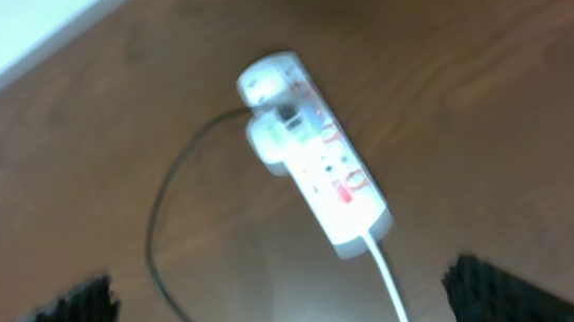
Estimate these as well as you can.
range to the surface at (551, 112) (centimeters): 34.0
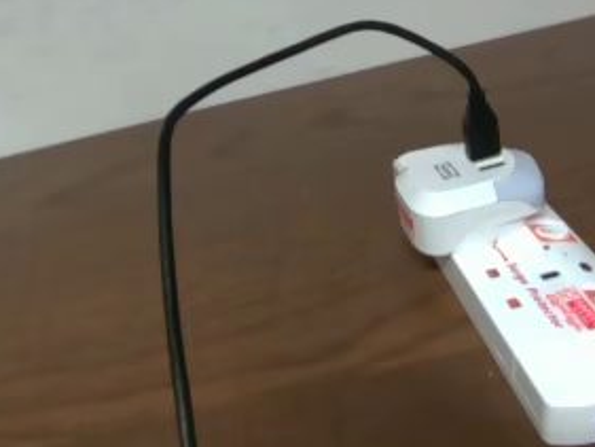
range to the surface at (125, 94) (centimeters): 59.8
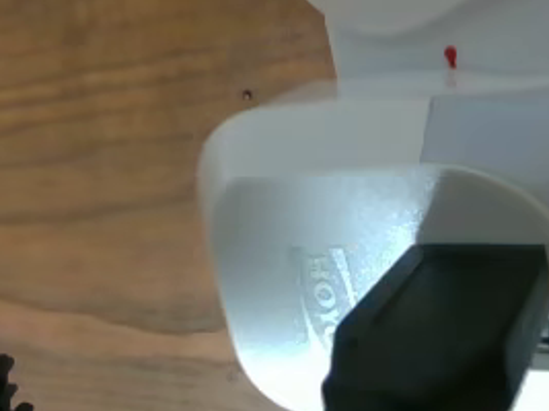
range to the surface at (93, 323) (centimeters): 21.1
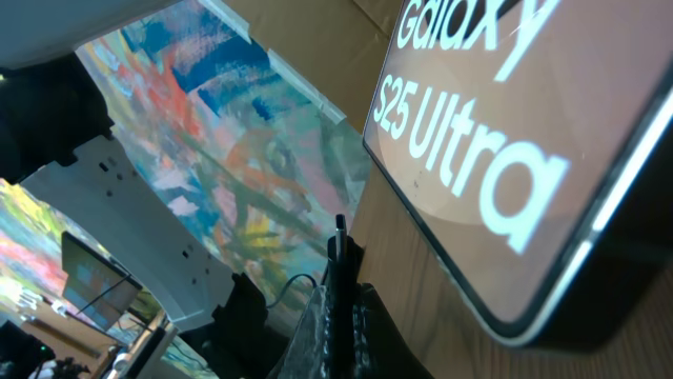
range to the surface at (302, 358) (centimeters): 6.1
